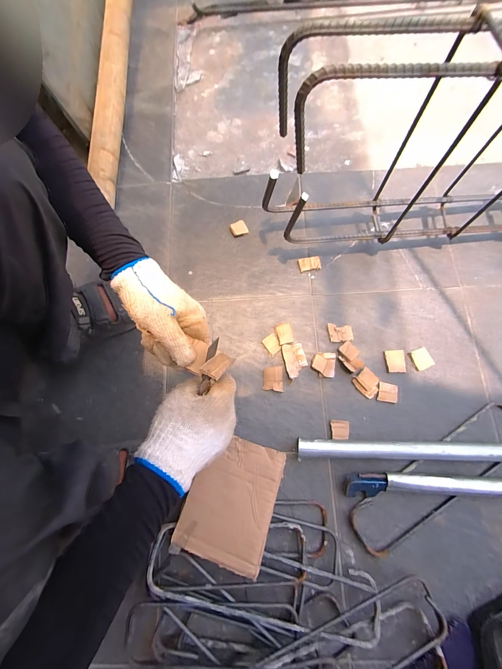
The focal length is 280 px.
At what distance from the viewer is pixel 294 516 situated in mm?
468

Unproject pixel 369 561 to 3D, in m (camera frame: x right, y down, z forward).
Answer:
(0.194, 0.372, 0.451)

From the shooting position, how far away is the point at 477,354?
0.524 m

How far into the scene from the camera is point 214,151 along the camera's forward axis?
0.684 meters

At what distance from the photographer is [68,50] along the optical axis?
0.559 metres

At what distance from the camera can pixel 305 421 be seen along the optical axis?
511 mm

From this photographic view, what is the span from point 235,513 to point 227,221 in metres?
0.565

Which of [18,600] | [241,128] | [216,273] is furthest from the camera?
[241,128]

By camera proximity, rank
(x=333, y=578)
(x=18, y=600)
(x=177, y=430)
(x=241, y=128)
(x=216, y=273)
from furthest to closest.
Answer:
(x=241, y=128)
(x=216, y=273)
(x=333, y=578)
(x=177, y=430)
(x=18, y=600)

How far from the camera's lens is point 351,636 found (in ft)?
1.320

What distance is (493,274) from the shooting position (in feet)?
1.836

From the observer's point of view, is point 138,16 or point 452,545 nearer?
point 452,545

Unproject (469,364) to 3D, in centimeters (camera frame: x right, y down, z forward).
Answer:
(41.3, 5.7, 52.0)

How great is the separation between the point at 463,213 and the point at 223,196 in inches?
21.04

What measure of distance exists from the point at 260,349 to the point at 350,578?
393 millimetres

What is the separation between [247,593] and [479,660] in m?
0.341

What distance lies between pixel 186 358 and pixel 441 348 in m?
0.490

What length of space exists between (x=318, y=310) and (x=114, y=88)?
673 millimetres

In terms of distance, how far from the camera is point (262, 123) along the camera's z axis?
0.705 meters

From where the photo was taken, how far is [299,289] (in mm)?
569

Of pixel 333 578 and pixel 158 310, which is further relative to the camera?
pixel 333 578

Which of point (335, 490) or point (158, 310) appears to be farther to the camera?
point (335, 490)

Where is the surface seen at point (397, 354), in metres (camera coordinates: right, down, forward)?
(0.280, 0.038, 0.527)
